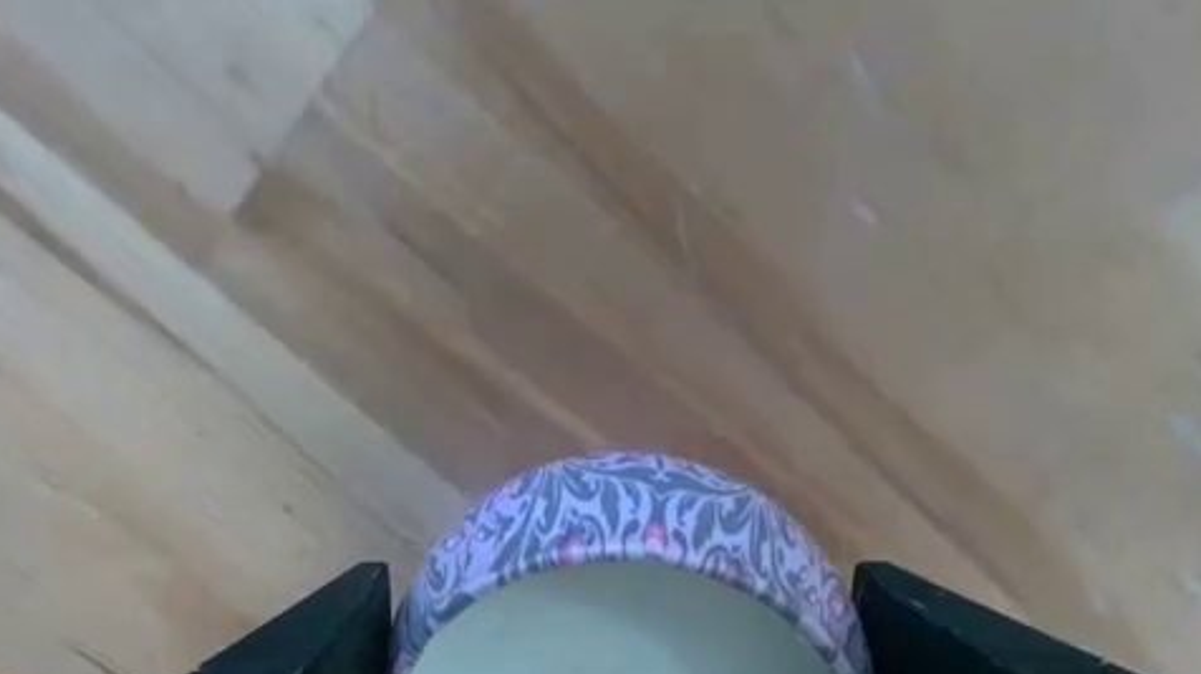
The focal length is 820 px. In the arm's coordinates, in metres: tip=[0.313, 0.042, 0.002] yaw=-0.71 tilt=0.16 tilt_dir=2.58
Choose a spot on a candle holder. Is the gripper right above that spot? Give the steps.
Candle holder: pixel (609, 508)
Where the gripper would land: (639, 593)
Offset right in the image ≈ -0.003 m
Offset up in the image ≈ 0.020 m
Image right, in the arm's axes = (cos(yaw), sin(yaw)) = (cos(-0.71), sin(-0.71)) = (0.758, -0.652)
Image up, in the arm's axes = (-sin(yaw), cos(yaw)) = (0.652, 0.758)
Move = offset right · image right + offset up · image up = -0.003 · (0.758, -0.652) + 0.020 · (0.652, 0.758) = (0.011, 0.017) m
New position = tip + move = (0.313, 0.042) + (0.011, 0.017) = (0.324, 0.059) m
Length of the move = √(0.011² + 0.017²) = 0.02025 m
Lined up (within 0.02 m)? 0.02025 ≥ 0.02, so no
